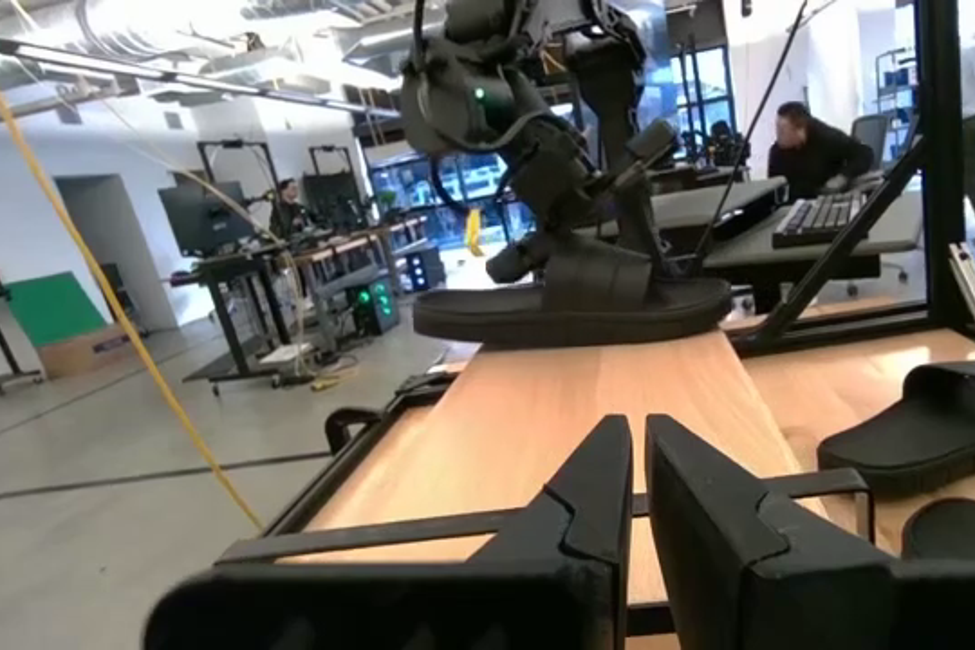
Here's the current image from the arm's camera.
Operator: Project the fingertip-to-strap located at (598, 273) vector onto the approach axis: how long is it?
[A] 69 cm [B] 34 cm
Robot: [B]
Operator: Does the extended centerline of the gripper come within 3 cm of the strap located at (598, 273)?
[A] Yes [B] No
Robot: [B]
